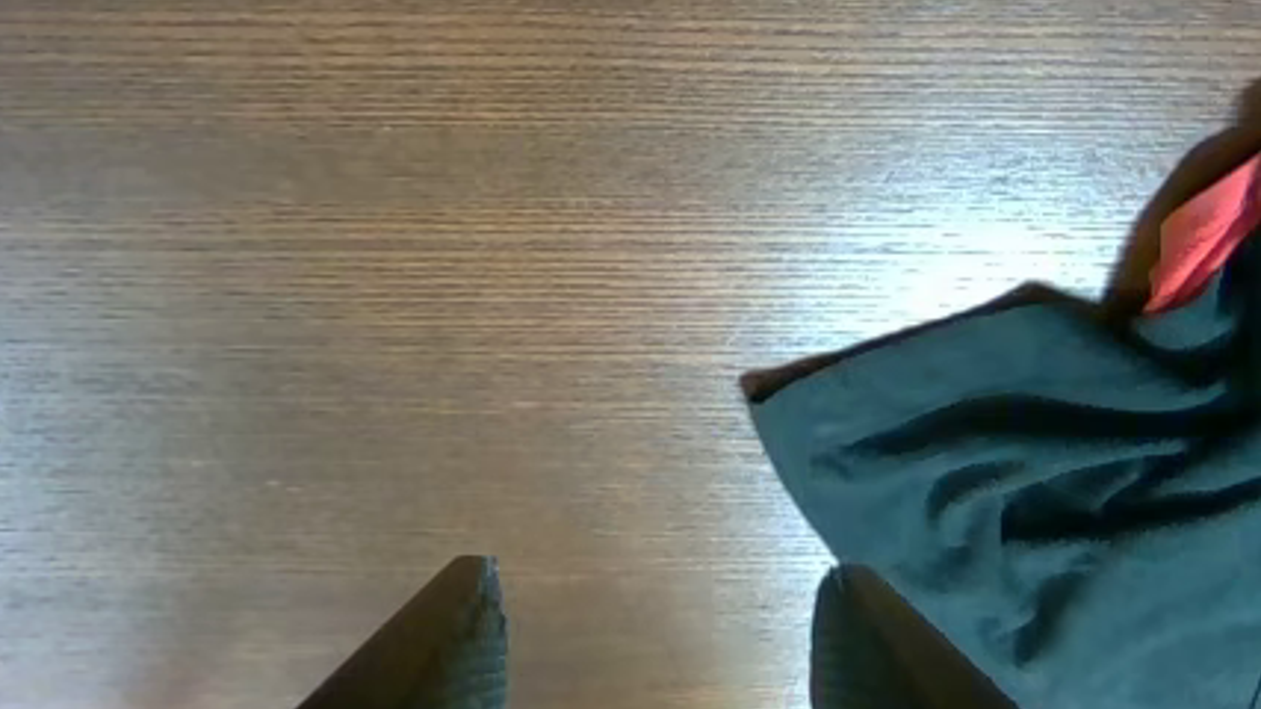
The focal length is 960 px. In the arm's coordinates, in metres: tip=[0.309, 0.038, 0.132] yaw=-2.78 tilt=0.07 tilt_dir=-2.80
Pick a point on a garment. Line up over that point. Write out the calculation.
Garment: at (1232, 509)
Going straight down, the gripper lands at: (615, 154)
Error right in the image ≈ 0.153 m
Error up in the image ≈ -0.086 m
Image right, in the arm's axes = (cos(yaw), sin(yaw)) = (cos(-2.78), sin(-2.78)) = (-0.935, -0.354)
Image up, in the arm's axes = (-sin(yaw), cos(yaw)) = (0.354, -0.935)
Move = error right × image right + error up × image up = 0.153 × (-0.935, -0.354) + (-0.086) × (0.354, -0.935) = (-0.173, 0.026) m
Target = tip + move = (0.309, 0.038) + (-0.173, 0.026) = (0.136, 0.064) m
Length of the move = √((-0.173)² + 0.026²) = 0.175 m
Lined up already (within 0.02 m)? 0.175 ≥ 0.02, so no
